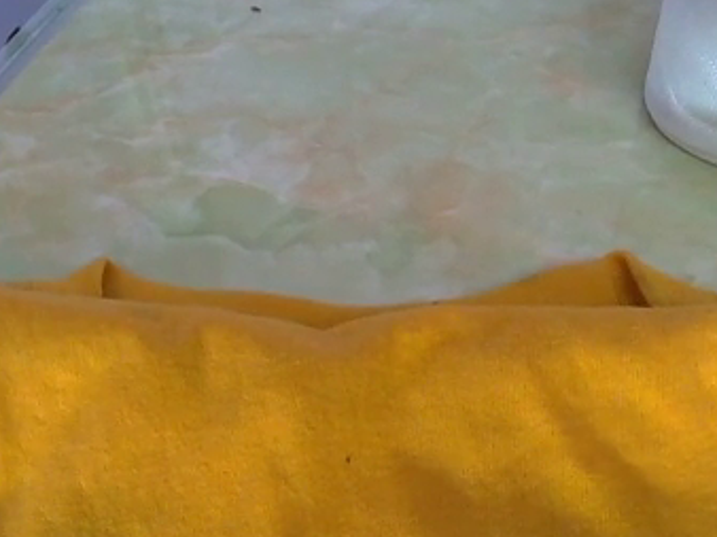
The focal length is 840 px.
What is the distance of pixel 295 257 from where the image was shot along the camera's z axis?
0.242 meters

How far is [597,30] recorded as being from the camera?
321mm

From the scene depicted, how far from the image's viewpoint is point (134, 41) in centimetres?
33.9

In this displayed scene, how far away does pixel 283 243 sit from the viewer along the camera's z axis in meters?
0.247

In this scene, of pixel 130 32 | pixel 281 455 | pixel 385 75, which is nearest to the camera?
pixel 281 455

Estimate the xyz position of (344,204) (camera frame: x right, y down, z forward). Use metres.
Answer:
(-0.004, -0.019, 0.258)

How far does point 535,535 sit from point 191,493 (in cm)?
6.6

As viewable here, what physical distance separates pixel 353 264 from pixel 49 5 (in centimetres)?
29.1

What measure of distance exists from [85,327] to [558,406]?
9.8 centimetres

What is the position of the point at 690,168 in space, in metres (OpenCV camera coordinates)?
(0.102, -0.030, 0.261)

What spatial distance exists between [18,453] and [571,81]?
0.220m

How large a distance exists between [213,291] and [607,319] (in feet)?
0.351

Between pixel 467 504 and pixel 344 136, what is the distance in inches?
6.09

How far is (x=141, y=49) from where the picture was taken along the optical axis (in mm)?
333

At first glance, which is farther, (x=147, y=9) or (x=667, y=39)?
(x=147, y=9)

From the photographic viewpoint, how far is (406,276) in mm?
233

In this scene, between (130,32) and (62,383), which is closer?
(62,383)

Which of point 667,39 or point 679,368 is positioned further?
point 667,39

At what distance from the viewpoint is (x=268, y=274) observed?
237mm

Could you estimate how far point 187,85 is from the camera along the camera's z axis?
1.022 feet

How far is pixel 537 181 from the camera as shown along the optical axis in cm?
26.0

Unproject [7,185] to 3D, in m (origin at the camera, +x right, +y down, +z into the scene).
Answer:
(-0.117, -0.027, 0.276)

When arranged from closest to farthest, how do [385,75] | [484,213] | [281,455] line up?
1. [281,455]
2. [484,213]
3. [385,75]
